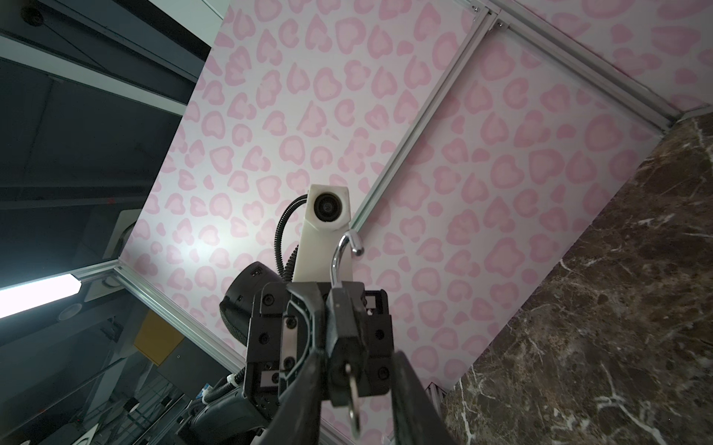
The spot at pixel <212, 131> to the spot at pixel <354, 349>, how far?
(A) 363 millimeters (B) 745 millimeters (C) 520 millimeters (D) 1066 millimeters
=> (B) 745 millimeters
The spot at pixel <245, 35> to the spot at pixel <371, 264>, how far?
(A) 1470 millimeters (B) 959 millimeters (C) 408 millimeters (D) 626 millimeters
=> (D) 626 millimeters
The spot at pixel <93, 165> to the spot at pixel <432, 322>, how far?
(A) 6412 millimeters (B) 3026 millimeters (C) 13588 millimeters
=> (B) 3026 millimeters
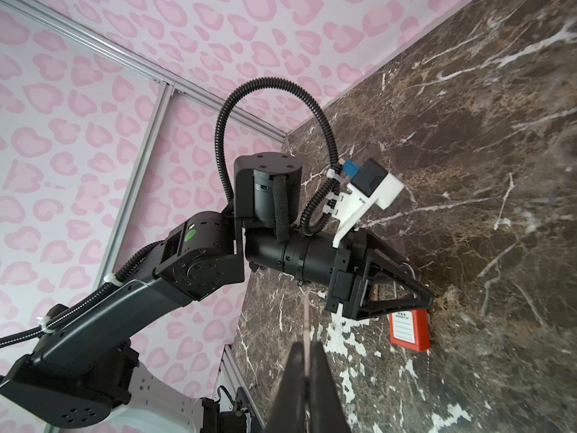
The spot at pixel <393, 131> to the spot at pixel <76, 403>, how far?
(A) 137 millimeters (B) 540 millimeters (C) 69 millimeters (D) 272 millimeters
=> (B) 540 millimeters
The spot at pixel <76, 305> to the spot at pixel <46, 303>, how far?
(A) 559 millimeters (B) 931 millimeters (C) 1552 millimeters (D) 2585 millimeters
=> (A) 559 millimeters
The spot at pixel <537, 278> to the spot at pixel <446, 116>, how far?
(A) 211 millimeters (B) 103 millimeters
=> (A) 211 millimeters
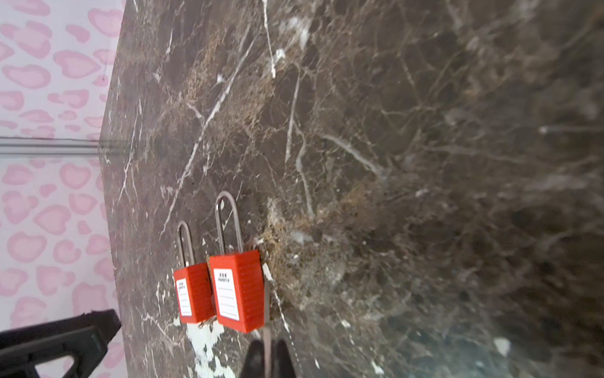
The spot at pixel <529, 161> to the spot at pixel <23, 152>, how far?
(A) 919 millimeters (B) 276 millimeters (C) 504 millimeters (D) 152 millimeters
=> (A) 919 millimeters
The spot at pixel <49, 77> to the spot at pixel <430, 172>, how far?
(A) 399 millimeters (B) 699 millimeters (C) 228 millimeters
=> (B) 699 millimeters
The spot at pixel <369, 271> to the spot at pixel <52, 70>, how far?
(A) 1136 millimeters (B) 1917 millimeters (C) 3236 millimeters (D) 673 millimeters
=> (D) 673 millimeters
